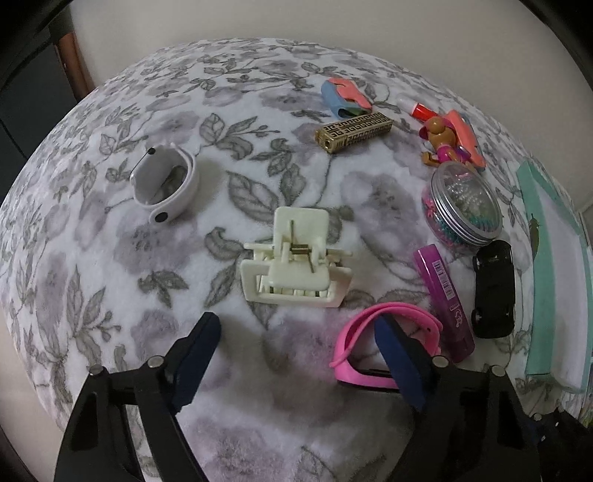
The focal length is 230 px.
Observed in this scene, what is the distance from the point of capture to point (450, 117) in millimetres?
170

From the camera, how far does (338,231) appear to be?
143 millimetres

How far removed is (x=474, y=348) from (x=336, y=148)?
180 mm

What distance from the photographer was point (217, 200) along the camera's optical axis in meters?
0.147

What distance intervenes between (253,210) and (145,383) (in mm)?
118

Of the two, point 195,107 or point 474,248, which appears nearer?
point 474,248

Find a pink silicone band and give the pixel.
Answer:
(354, 333)

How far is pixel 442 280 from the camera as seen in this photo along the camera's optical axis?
12.2 centimetres

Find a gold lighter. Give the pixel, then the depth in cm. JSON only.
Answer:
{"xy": [354, 131], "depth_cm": 16.4}

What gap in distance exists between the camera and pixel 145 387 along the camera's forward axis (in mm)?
54

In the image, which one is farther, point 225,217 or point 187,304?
point 225,217

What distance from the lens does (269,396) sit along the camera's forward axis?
4.05 inches

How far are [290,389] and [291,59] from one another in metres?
0.412

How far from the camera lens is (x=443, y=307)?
0.383 feet

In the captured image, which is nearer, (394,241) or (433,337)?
(433,337)

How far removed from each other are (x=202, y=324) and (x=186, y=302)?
0.096 feet

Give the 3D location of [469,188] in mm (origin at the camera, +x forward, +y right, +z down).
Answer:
(134, 135, -51)

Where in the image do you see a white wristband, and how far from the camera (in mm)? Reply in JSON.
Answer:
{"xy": [165, 185], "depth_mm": 152}

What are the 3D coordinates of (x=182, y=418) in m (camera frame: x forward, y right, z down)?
(0.092, -0.064, 0.093)

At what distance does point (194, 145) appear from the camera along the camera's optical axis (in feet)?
0.559
